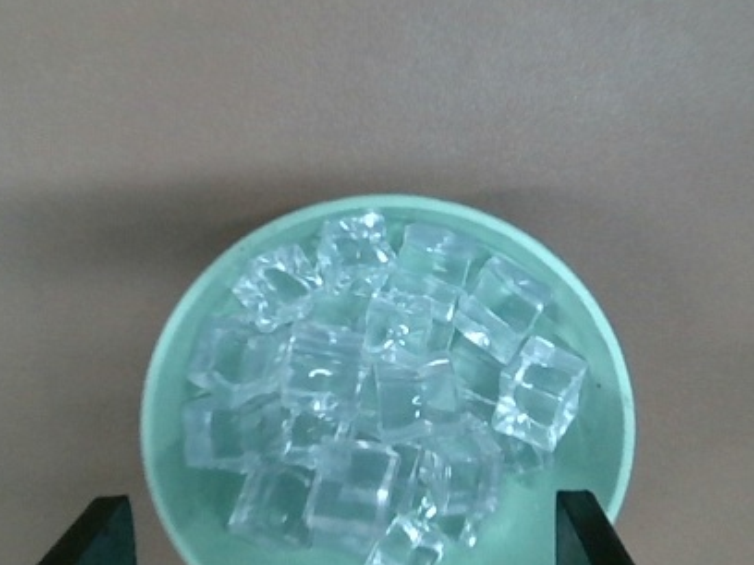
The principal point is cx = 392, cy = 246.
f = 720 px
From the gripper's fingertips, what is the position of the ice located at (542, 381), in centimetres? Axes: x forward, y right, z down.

(4.7, 5.5, -2.0)

